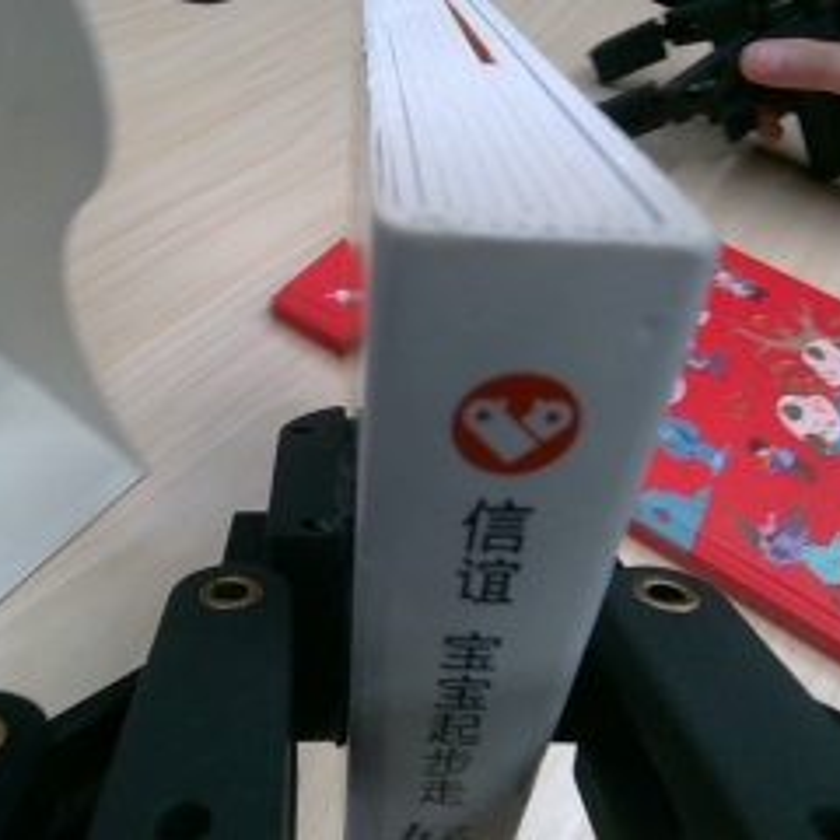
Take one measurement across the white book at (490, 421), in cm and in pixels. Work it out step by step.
Physical size ≈ 1.9 cm
Opposite edges: (363, 418), (657, 425)
Apparent size = sqrt((657 - 363)^2 + (425 - 418)^2) = 294 px
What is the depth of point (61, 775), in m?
0.063
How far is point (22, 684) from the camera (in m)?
0.209
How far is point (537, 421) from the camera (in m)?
0.049
